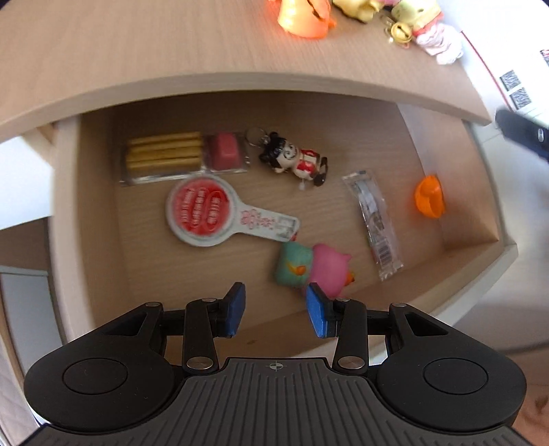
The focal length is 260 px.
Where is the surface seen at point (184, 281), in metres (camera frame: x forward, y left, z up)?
(0.208, 0.077, -0.045)

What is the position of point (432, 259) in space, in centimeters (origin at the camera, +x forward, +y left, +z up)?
(30.4, -21.7, -4.1)

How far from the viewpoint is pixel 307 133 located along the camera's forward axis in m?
0.266

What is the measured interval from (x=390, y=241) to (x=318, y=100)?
0.189 m

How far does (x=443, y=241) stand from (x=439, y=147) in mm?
136

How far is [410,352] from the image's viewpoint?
0.060 m

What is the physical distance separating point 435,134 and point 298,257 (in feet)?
0.871

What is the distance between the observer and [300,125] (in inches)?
10.42

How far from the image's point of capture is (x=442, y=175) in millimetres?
298

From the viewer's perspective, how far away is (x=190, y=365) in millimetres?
59

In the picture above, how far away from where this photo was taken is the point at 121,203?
7.78 inches

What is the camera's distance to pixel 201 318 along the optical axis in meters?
0.085

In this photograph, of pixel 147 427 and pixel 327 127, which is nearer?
pixel 147 427

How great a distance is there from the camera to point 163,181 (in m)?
0.211

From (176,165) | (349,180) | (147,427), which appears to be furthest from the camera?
(349,180)

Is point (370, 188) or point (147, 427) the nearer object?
point (147, 427)

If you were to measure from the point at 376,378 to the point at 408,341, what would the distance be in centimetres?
1.9

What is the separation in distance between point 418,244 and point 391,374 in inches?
11.67

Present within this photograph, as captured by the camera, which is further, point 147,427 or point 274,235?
point 274,235

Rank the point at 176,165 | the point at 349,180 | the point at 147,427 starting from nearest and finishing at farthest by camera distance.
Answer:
the point at 147,427 < the point at 176,165 < the point at 349,180

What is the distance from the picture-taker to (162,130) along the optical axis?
21.6 cm

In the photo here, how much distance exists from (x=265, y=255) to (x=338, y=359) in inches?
6.87

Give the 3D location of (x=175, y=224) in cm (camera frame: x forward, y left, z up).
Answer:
(20.0, 8.0, 0.4)
